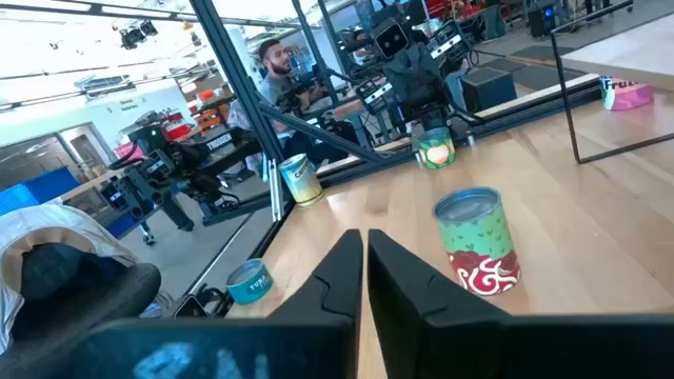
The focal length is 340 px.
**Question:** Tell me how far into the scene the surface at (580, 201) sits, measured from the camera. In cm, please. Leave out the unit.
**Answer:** 38.6

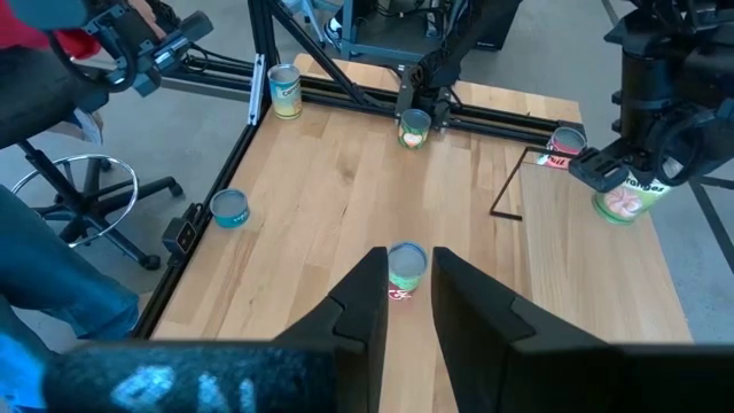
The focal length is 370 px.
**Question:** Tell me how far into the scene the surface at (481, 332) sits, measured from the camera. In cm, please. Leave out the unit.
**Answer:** 6.9

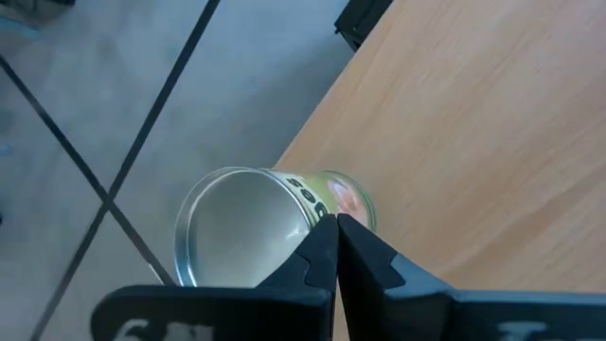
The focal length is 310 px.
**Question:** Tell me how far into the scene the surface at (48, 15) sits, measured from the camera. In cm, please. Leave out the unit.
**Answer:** 188.2

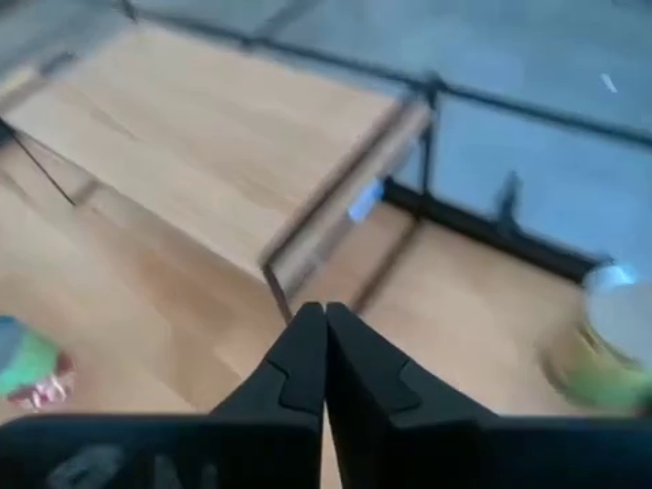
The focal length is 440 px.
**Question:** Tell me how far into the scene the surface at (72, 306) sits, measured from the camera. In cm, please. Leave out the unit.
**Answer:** 45.9

